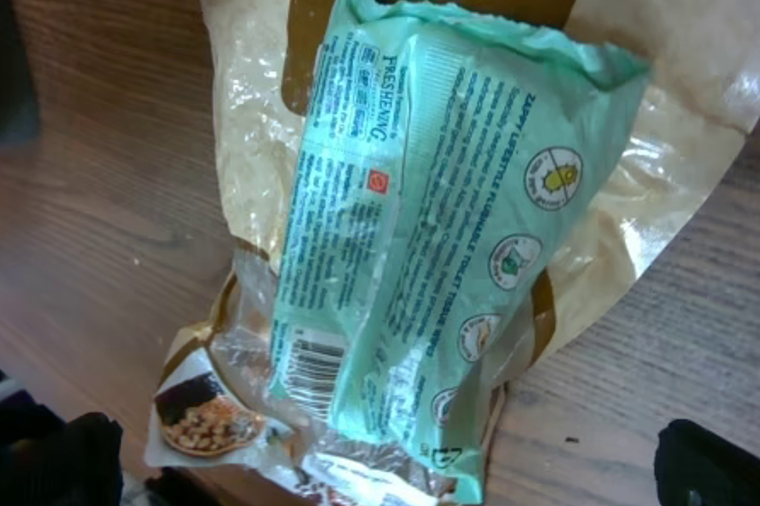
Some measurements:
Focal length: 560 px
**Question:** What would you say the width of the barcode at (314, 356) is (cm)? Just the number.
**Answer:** 1.3

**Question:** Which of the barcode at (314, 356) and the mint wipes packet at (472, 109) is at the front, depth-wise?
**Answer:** mint wipes packet

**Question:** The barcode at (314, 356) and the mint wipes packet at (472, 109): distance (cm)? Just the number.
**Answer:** 7.7

